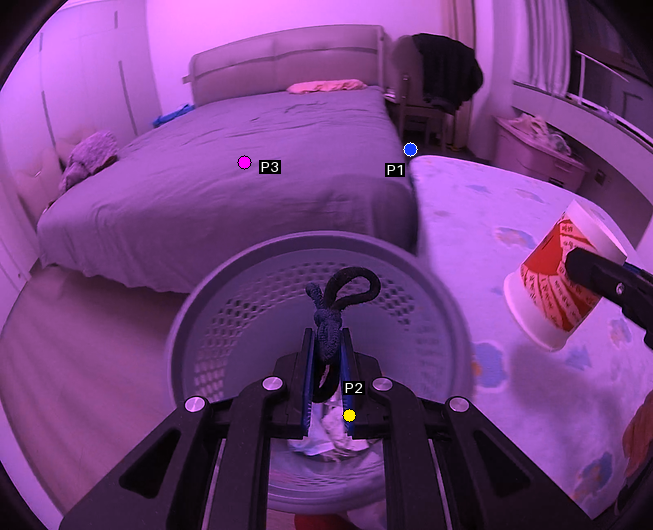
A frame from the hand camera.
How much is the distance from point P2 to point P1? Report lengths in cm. Approx. 197.5 centimeters
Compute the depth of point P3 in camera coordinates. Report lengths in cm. Approx. 41.9 centimeters
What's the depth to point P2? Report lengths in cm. Approx. 6.7 centimeters
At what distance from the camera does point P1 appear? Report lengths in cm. Approx. 166.3 centimeters
